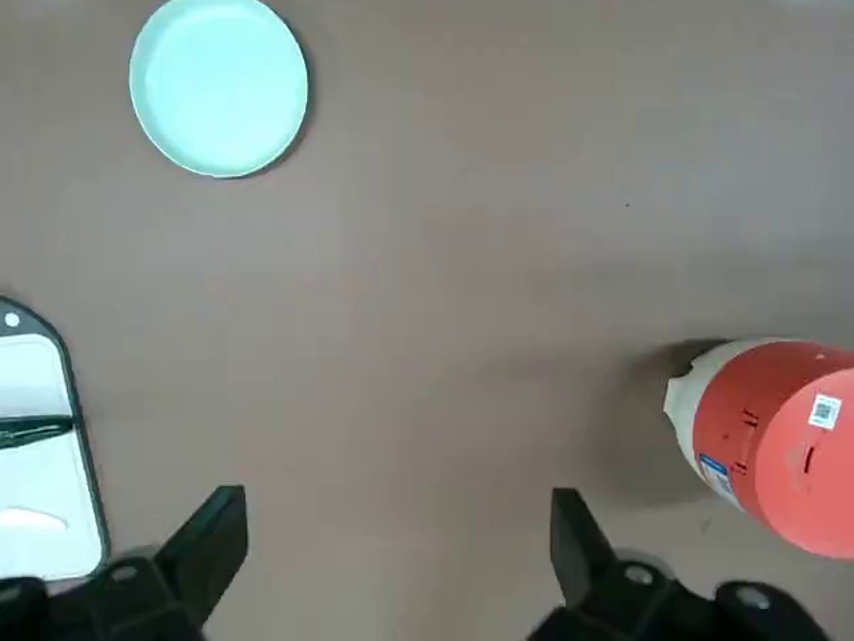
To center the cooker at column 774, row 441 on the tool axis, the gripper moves 28.6 cm right and 7.5 cm down.
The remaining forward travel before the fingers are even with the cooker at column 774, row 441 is 26.0 cm.
